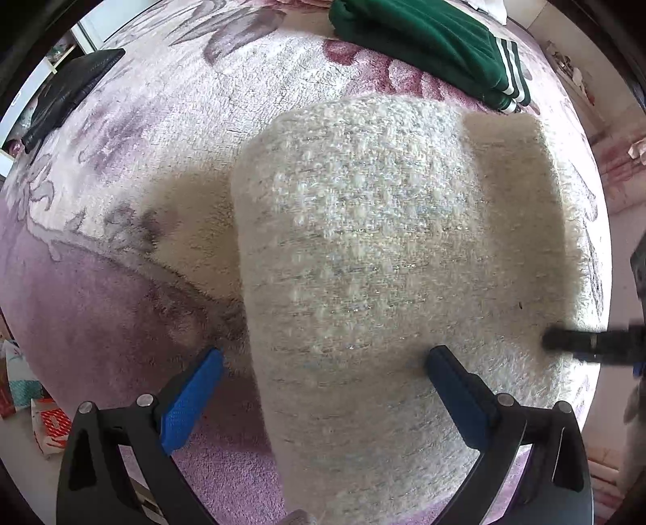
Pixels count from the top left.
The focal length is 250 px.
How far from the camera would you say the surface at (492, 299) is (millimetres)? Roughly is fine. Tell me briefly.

The depth is 129 mm.

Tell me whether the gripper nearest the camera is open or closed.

The gripper is open.

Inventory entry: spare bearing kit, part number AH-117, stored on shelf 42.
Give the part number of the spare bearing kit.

AH-117

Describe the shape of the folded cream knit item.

roughly rectangular, with rounded corners

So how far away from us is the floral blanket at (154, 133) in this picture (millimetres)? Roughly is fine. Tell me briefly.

198 mm.

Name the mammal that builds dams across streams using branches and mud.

the beaver

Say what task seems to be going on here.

folding laundry

